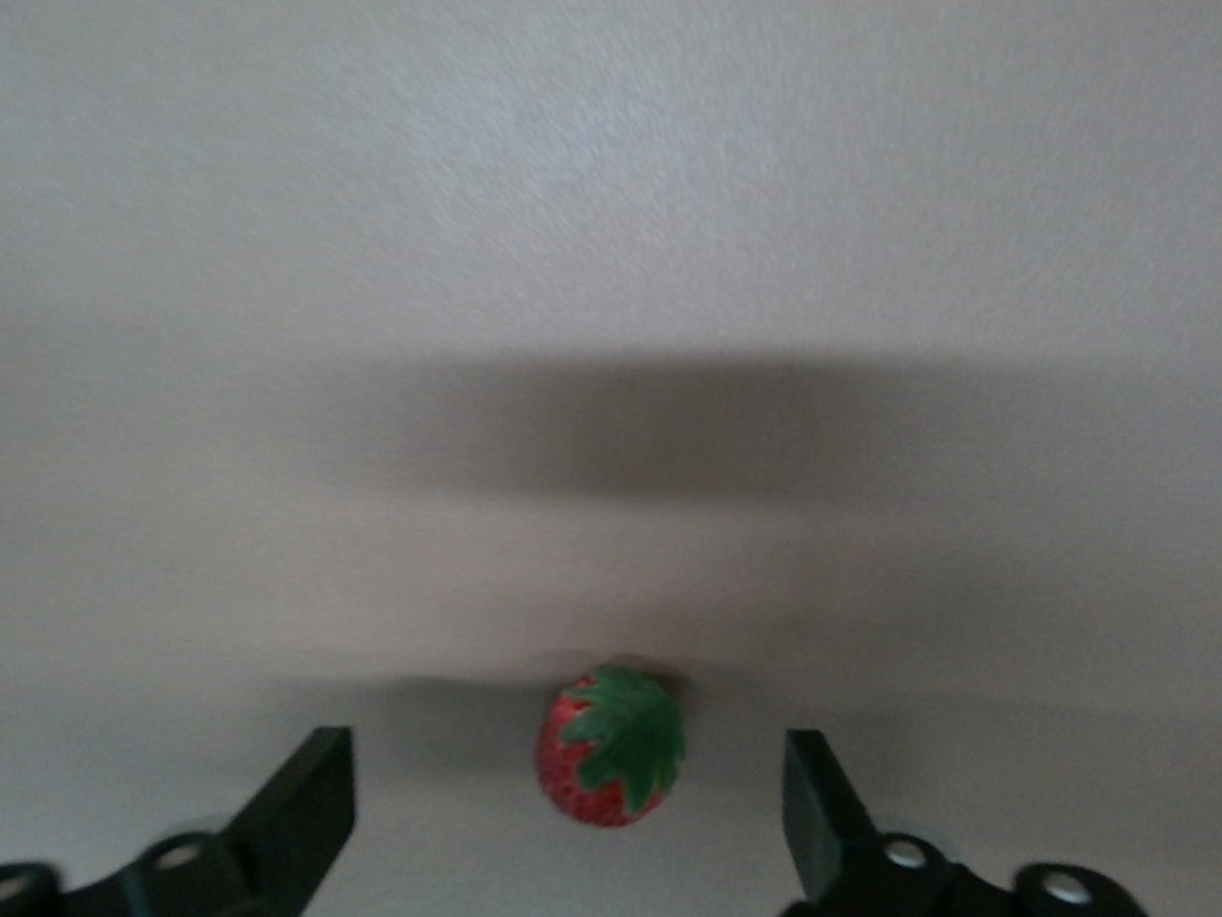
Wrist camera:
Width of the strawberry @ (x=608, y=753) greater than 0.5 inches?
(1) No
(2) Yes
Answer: (2) Yes
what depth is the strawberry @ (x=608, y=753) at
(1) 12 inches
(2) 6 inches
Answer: (2) 6 inches
